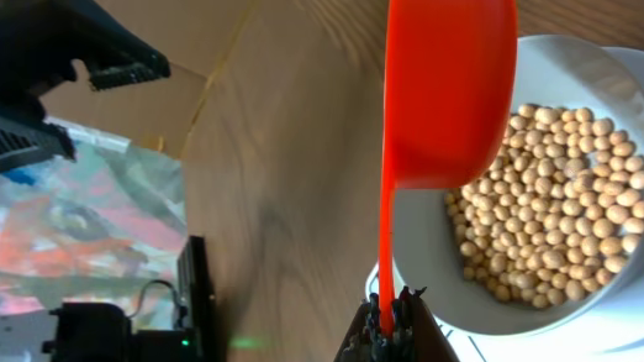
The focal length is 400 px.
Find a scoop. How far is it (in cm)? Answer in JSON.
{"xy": [452, 15], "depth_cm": 8.9}
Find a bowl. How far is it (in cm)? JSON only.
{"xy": [570, 74], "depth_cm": 16.8}
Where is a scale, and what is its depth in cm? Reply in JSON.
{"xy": [600, 358], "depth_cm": 16.9}
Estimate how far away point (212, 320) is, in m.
0.536
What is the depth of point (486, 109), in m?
0.093
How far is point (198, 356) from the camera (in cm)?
48.9
